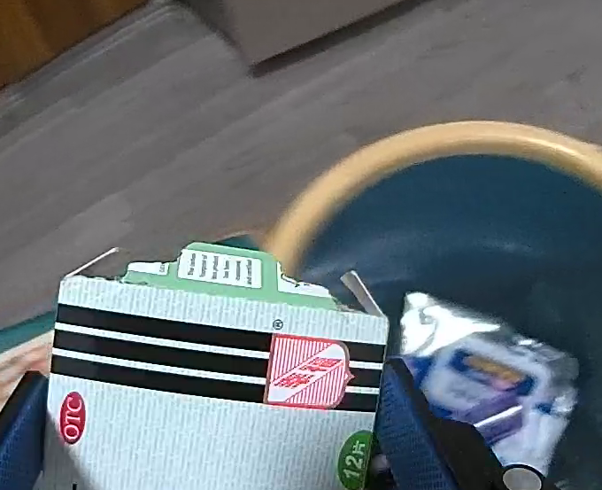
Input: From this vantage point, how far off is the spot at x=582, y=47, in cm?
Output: 74.8 cm
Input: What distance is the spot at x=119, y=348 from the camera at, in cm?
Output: 10.4 cm
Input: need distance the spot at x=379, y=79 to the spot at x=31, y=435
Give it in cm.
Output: 75.5 cm
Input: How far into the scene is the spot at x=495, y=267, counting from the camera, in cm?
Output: 40.6 cm
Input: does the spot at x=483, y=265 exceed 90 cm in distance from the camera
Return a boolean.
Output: false
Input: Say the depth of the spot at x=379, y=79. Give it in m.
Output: 0.773 m
